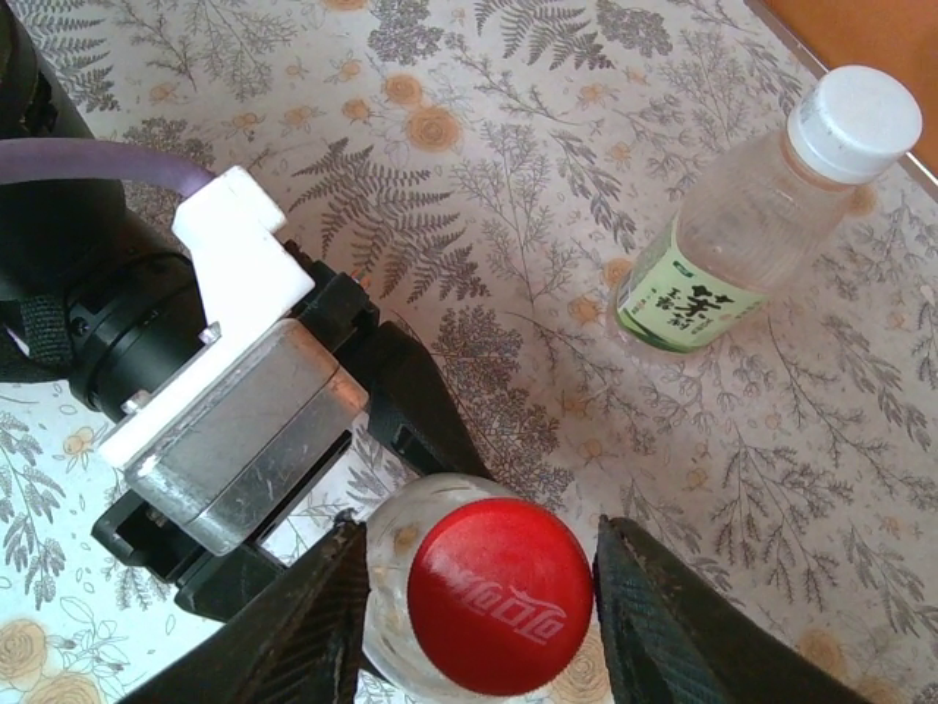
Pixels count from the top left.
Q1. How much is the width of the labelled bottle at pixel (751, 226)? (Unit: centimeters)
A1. 6.0

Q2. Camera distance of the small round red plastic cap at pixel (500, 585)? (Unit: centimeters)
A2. 8.6

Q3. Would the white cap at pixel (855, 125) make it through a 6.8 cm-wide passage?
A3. Yes.

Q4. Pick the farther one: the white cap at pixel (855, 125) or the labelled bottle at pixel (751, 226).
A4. labelled bottle

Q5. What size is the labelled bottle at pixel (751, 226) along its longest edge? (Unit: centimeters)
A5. 17.1

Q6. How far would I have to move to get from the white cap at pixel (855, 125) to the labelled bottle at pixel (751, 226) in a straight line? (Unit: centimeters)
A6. 5.3

